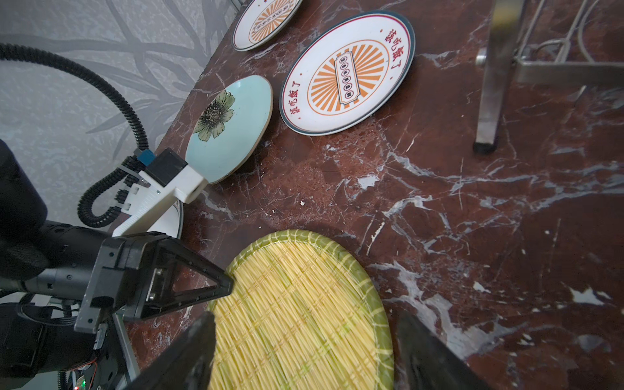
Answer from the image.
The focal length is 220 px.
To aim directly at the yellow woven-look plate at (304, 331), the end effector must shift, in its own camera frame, down.
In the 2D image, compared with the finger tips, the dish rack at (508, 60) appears higher.
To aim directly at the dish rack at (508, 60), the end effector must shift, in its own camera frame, up.
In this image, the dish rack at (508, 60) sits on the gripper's right.
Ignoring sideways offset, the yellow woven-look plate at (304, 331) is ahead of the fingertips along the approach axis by 60 mm.
